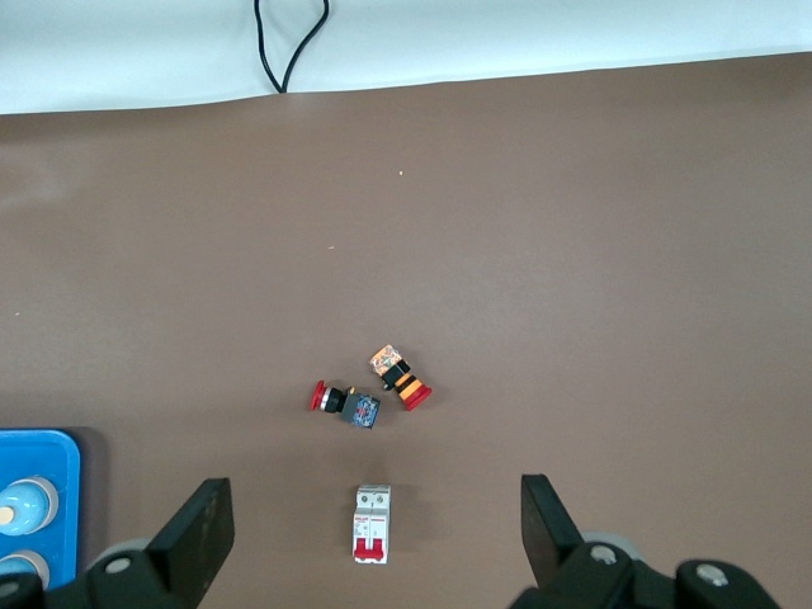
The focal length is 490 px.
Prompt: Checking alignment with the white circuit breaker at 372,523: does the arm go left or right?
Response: left

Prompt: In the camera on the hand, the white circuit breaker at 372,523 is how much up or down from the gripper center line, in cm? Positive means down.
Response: 21.3

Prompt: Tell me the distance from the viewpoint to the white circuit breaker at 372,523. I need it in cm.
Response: 52.4

